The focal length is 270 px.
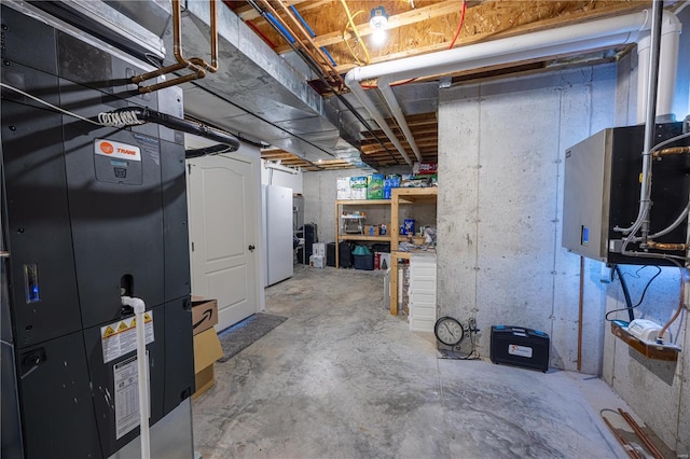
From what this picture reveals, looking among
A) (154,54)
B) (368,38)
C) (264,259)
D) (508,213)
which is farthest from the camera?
(264,259)

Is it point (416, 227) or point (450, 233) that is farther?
point (416, 227)

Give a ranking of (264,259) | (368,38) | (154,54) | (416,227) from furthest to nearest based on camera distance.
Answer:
(416,227), (264,259), (368,38), (154,54)

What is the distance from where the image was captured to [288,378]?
84.0 inches

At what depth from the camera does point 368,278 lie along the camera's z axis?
212 inches

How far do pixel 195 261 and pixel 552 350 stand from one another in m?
3.39

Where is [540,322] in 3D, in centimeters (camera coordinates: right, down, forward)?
(167, 80, 231)

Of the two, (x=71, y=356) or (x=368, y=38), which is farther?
(x=368, y=38)

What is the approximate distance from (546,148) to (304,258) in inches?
212

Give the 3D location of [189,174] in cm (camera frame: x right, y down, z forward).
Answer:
(-152, -54, 263)

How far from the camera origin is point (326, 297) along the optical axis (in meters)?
4.17

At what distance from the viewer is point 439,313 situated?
2588 millimetres

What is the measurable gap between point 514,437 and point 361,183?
4.82m

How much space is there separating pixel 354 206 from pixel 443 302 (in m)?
4.50

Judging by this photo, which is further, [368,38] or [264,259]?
[264,259]

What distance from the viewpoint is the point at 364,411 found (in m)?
1.79

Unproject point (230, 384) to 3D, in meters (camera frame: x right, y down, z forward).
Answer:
(-0.88, 1.19, 2.08)

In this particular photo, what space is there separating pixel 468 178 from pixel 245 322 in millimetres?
2923

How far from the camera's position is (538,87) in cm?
221

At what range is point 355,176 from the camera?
642cm

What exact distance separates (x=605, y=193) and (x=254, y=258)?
11.1 feet

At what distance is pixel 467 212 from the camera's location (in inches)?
96.7

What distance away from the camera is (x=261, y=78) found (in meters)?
1.76
